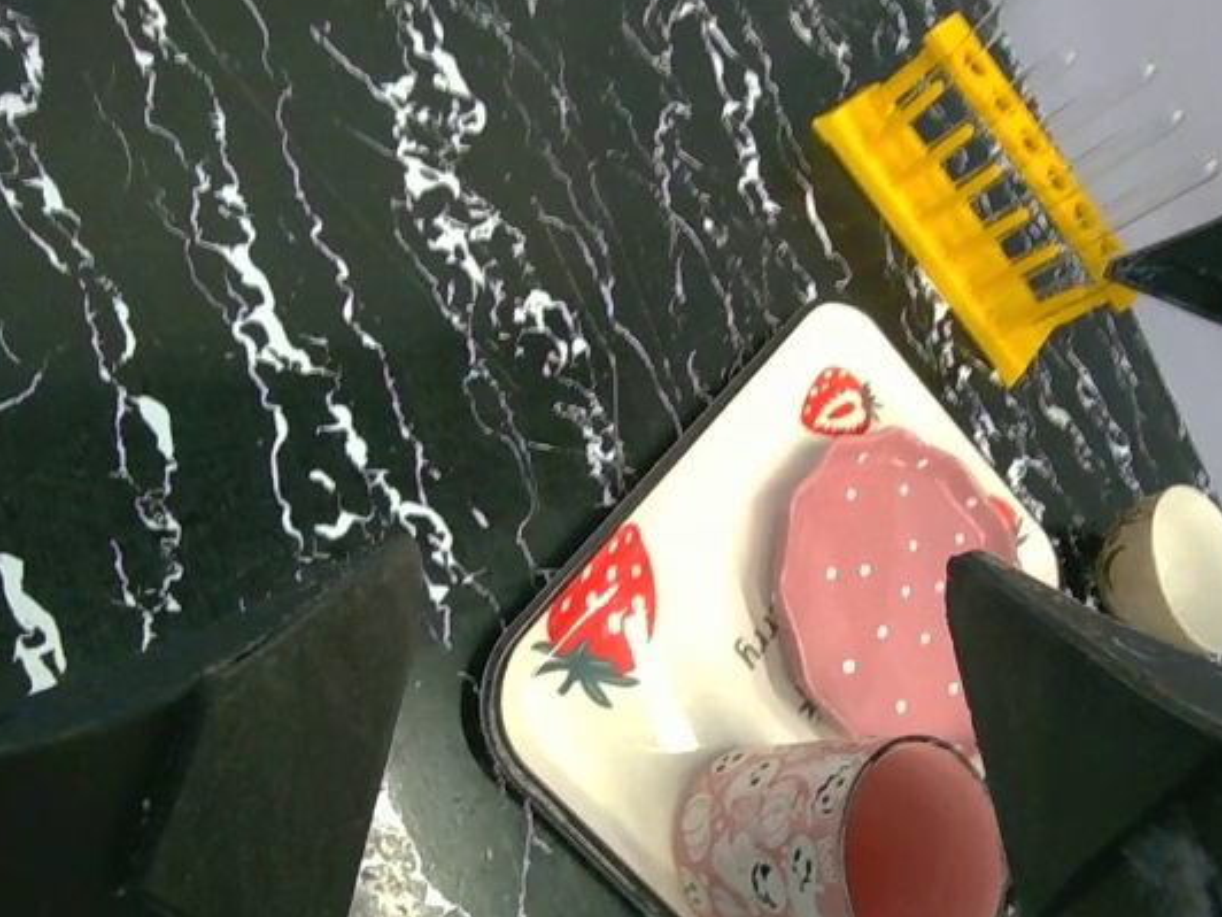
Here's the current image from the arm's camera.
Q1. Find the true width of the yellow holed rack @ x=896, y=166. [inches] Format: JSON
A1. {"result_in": 4.6}

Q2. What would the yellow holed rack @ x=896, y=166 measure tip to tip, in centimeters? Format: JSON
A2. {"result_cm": 21.3}

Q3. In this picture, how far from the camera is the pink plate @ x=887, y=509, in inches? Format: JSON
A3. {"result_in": 20.9}

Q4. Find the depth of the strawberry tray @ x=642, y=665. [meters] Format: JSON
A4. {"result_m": 0.424}

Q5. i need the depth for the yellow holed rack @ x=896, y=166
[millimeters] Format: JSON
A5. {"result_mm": 636}

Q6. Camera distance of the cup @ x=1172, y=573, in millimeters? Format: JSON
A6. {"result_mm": 598}

